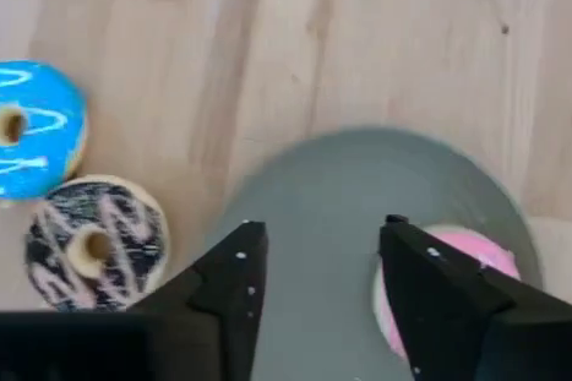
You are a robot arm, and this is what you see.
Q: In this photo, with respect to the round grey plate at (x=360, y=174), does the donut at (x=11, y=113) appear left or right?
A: left
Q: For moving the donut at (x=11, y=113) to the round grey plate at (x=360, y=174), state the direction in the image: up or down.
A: down
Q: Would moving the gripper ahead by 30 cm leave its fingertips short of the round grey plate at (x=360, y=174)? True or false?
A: false
